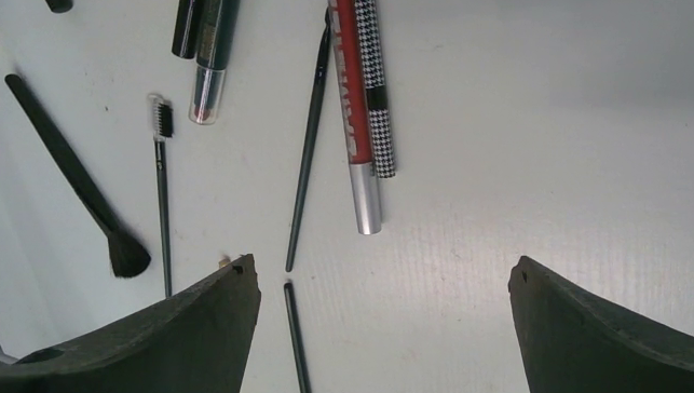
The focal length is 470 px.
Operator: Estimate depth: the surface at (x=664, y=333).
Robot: The z-distance from the camera to the surface at (x=664, y=333) is 81 mm.
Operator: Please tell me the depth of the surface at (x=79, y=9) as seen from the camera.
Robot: The distance from the camera to the surface at (x=79, y=9) comes out to 338 mm.
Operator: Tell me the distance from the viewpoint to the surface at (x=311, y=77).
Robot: From the viewpoint of this photo, the surface at (x=311, y=77) is 252 mm away.
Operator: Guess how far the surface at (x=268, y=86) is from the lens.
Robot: Measured from the camera, the surface at (x=268, y=86) is 271 mm away.
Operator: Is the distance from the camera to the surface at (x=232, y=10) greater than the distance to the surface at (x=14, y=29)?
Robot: no
